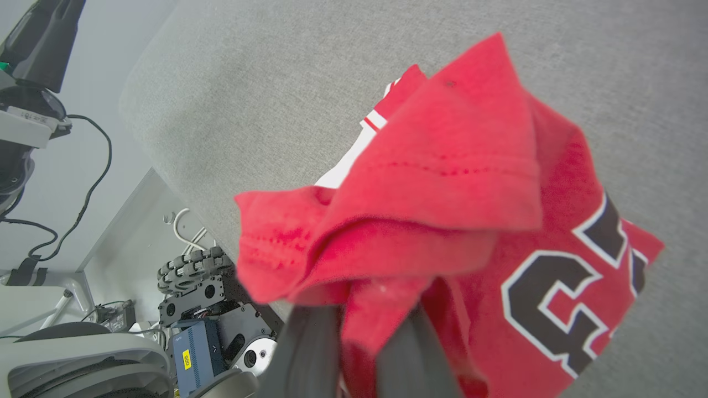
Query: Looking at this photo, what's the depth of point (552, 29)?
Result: approx. 206 mm
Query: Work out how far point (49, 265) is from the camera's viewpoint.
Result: approx. 857 mm
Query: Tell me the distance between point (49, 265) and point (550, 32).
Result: approx. 1383 mm
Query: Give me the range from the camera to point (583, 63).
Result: approx. 189 mm
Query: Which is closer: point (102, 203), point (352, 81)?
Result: point (352, 81)
